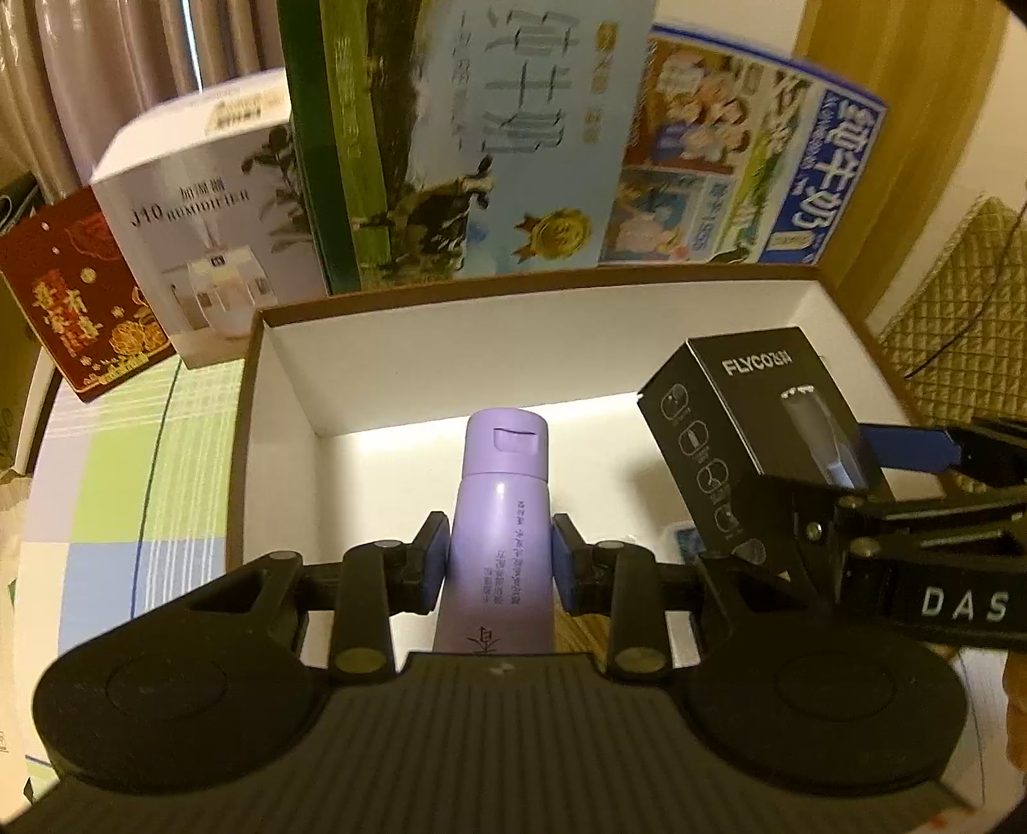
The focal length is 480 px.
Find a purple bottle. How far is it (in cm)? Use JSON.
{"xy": [502, 514], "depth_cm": 13.5}
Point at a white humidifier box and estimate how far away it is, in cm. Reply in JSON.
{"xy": [206, 225], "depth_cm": 23.5}
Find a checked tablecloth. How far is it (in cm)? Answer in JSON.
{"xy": [135, 488], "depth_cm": 26.3}
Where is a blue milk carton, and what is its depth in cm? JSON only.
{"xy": [745, 161], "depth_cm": 32.4}
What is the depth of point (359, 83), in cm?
19.6
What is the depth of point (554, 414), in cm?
31.8
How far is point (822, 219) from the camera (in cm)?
37.7
